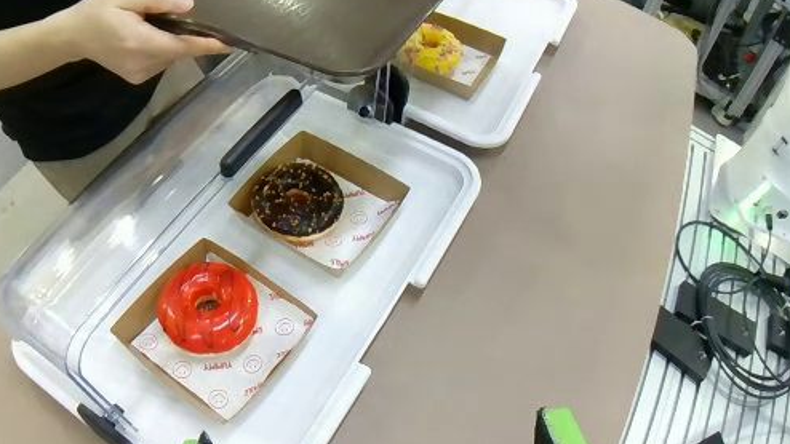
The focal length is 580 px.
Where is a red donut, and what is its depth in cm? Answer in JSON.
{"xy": [208, 299], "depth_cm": 51.7}
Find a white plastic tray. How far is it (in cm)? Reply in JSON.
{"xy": [507, 2], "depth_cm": 84.0}
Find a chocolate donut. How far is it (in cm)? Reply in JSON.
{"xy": [298, 202], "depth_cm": 58.4}
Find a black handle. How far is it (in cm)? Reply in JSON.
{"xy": [287, 106], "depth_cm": 41.7}
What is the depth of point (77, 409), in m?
0.435
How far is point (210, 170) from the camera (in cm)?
39.1
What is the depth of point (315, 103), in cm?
67.3
